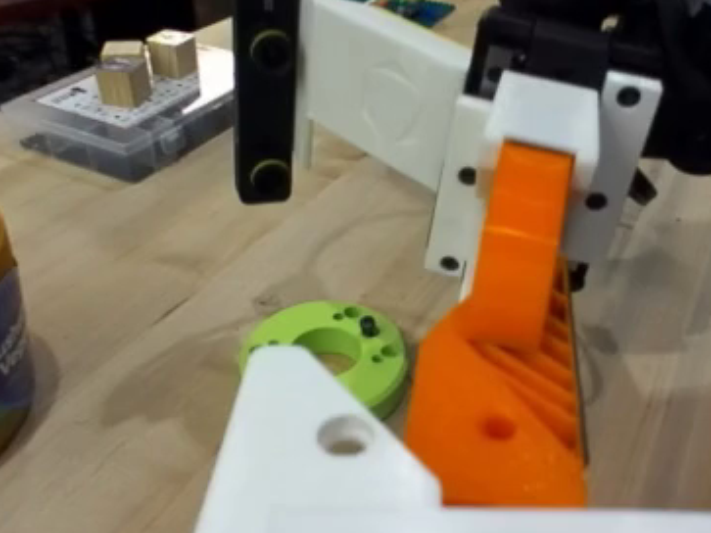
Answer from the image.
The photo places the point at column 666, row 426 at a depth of 355 mm.
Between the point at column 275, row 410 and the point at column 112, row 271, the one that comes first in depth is the point at column 275, row 410.
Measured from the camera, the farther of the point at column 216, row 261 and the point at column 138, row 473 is the point at column 216, row 261.
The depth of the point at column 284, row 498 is 77 mm.
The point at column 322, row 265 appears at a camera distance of 465 mm.
